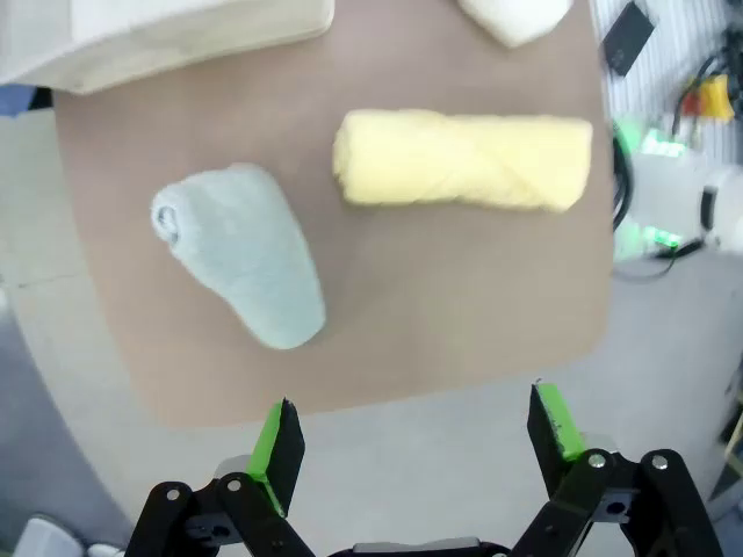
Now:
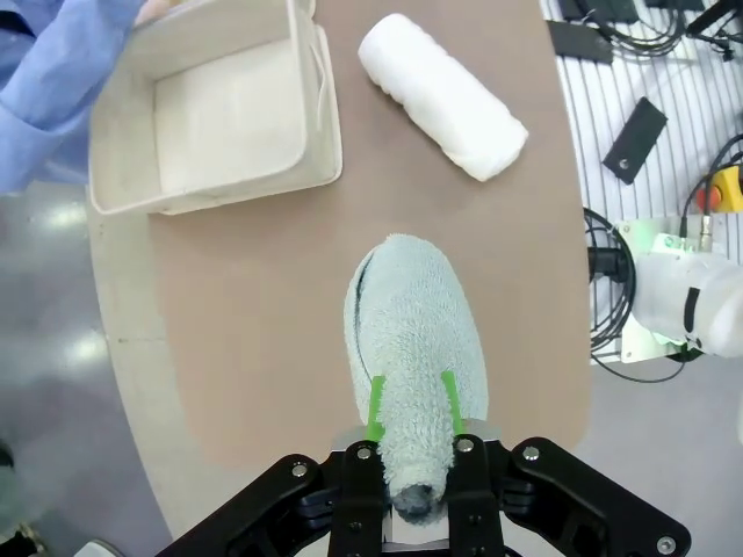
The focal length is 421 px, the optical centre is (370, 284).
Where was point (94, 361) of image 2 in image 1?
out of view
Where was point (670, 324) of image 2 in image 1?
[679, 222]
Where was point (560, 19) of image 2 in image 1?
out of view
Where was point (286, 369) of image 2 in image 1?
hidden
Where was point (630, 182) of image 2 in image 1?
[623, 76]
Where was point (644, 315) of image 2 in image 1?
[644, 212]
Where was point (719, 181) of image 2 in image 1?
[708, 87]
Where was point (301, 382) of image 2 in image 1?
hidden
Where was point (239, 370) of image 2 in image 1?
[190, 299]
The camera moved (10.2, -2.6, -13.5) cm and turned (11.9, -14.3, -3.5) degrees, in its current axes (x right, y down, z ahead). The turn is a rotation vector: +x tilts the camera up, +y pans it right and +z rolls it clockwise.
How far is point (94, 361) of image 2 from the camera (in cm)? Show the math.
In image 1: out of view, so can't triangulate
Estimated depth ≈ 171.1 cm
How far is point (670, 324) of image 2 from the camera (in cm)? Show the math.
In image 1: (679, 222)
Lens distortion: too large to triangulate
Estimated depth ≈ 49.5 cm
